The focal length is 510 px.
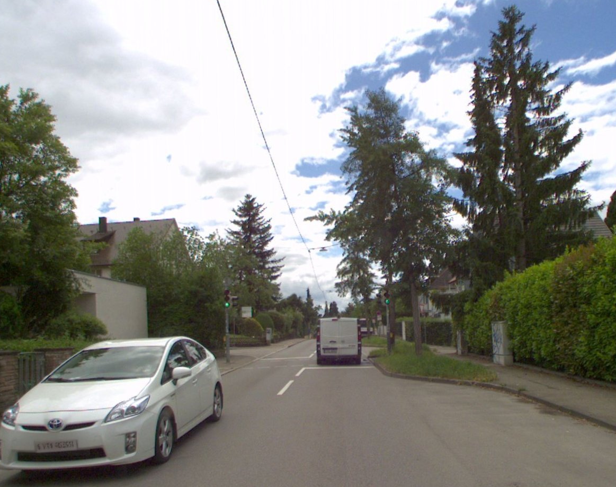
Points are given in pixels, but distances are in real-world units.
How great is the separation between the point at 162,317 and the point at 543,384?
67.3ft

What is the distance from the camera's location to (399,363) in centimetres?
1560

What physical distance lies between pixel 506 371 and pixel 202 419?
32.2ft

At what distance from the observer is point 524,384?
11.2 metres

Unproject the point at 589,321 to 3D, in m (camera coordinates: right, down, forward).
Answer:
(6.09, 1.67, 10.76)

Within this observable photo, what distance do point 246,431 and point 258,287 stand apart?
2016 inches

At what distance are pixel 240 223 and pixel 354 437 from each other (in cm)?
6660

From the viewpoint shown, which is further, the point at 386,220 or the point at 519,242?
the point at 519,242

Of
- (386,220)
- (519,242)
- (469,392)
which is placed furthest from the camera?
(519,242)

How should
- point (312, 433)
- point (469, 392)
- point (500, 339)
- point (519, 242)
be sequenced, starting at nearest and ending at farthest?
point (312, 433), point (469, 392), point (500, 339), point (519, 242)

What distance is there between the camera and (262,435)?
278 inches

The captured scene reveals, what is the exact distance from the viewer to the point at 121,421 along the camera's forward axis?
5828 mm

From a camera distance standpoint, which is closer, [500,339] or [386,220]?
[500,339]

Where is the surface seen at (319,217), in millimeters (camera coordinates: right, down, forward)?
(626, -1180, 26429)

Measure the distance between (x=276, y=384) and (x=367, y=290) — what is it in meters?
28.2

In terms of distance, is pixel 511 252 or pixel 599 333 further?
pixel 511 252

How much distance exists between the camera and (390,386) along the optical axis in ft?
40.5

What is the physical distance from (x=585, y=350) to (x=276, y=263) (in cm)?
6192

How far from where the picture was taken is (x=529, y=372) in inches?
537

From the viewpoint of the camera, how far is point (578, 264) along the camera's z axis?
11.4m

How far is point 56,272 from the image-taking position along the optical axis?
1571 cm

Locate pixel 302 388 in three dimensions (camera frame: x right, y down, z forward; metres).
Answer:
(-0.12, 3.56, 12.34)

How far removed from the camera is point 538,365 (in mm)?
14637
